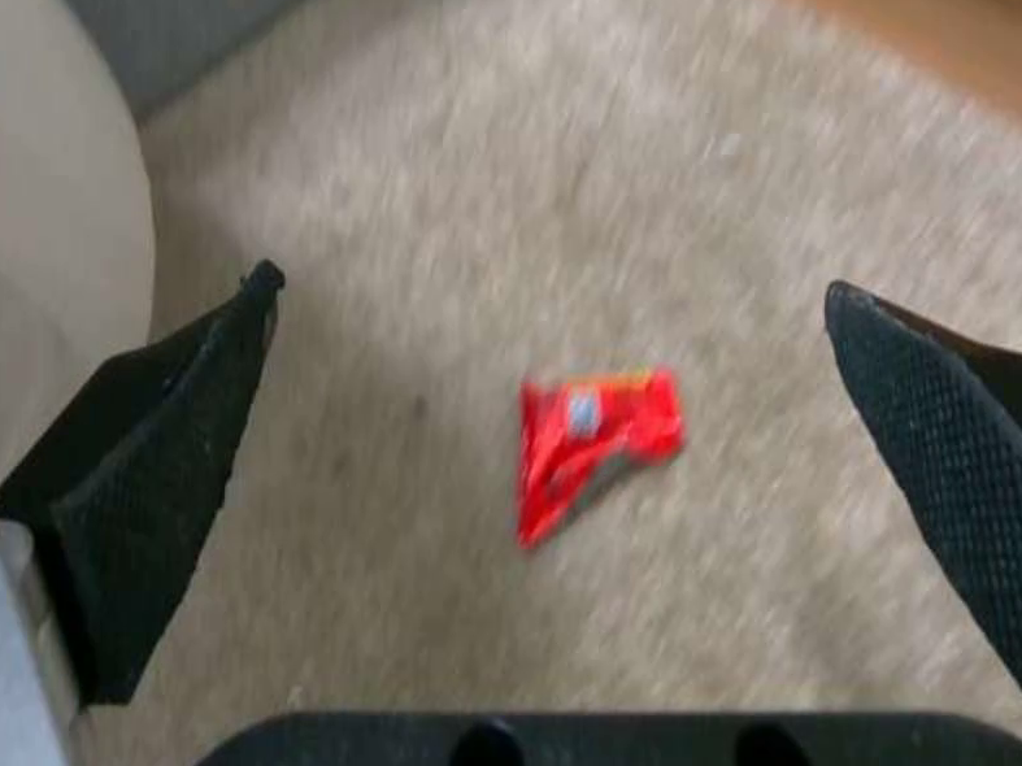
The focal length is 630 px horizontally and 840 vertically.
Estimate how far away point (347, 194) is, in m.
0.35
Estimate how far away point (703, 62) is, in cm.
37.2
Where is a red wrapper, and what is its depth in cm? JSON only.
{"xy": [590, 443], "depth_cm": 25.9}
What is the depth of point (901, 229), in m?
0.31
